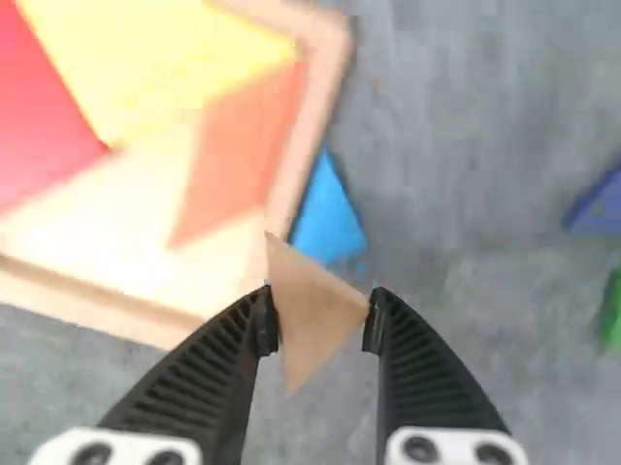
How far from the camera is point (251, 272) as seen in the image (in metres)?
0.162

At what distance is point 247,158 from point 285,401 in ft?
0.329

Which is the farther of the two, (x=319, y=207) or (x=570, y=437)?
(x=570, y=437)

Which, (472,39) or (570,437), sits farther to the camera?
(570,437)

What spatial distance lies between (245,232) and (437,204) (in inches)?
2.82

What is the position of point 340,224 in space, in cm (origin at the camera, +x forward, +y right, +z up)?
(15.7, 1.2, 0.1)

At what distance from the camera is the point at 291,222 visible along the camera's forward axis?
0.159 m

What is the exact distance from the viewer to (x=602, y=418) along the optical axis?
0.629 ft

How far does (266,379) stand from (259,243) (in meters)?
0.058

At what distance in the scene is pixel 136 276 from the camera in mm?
162

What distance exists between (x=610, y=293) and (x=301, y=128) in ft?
0.462

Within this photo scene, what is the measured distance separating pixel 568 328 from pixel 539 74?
10.2 cm

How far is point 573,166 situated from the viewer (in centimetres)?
16.5

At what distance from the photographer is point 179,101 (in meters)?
0.145

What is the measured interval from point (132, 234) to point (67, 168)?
0.030 metres

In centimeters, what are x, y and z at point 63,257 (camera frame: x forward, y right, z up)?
(15.9, -8.7, -1.1)

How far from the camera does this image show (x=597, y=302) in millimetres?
178

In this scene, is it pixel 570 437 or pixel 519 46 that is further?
pixel 570 437

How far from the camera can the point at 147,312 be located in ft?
0.528

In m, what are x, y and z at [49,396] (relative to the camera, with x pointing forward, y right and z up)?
(0.174, -0.100, -0.067)

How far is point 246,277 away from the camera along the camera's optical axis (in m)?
0.163
